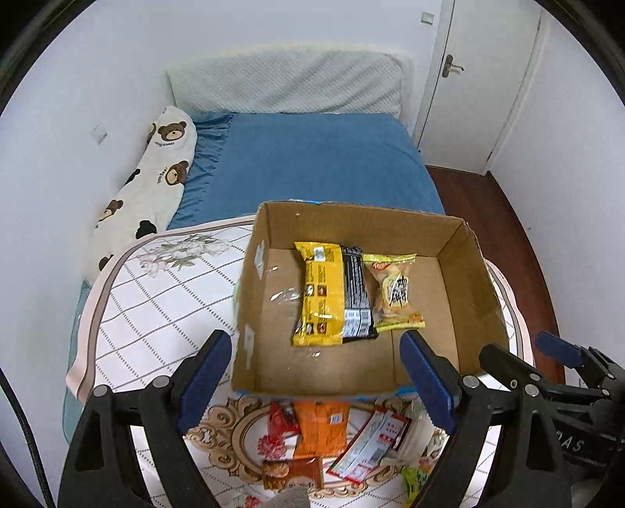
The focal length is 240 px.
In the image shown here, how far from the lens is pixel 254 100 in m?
1.05

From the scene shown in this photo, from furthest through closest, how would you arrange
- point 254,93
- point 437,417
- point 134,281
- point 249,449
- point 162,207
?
1. point 254,93
2. point 162,207
3. point 134,281
4. point 249,449
5. point 437,417

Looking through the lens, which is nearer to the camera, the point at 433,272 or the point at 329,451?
the point at 329,451

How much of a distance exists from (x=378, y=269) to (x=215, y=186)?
2.595ft

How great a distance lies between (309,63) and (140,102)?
84.2 cm

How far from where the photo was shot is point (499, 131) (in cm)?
108.6

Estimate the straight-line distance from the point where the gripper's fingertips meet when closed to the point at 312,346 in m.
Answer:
0.16

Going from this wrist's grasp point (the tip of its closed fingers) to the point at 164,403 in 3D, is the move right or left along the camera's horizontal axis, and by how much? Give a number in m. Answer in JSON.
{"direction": "left", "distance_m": 0.048}

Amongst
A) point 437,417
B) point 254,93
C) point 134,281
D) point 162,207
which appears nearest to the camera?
point 437,417

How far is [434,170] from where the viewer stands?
4.671 feet

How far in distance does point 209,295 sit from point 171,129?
1.01 metres

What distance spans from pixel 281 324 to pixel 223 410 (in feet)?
0.43

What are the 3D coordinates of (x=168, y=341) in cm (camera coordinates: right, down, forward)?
(-18.5, 9.7, 25.2)

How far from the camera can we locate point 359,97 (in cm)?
105.4

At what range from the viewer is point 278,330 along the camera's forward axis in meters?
0.28

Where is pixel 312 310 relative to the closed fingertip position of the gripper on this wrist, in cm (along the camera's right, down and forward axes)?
(-0.3, 1.8, 14.5)

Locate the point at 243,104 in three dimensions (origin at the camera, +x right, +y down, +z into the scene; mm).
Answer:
(-391, -868, 1057)

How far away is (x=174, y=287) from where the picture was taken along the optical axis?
28.8 centimetres

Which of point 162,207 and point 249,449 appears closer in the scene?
point 249,449

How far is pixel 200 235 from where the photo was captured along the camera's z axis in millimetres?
389

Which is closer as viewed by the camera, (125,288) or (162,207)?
(125,288)

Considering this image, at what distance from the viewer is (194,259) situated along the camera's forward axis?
1.051 ft

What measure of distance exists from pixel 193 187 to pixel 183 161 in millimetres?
160

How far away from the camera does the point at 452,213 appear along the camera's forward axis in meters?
1.24

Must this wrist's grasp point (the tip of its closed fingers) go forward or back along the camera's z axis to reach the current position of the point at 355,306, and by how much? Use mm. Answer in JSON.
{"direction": "forward", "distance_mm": 155}

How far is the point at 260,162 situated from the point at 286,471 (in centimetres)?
99.6

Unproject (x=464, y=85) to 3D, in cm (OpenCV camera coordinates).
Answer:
(85.2, -102.6, 88.9)
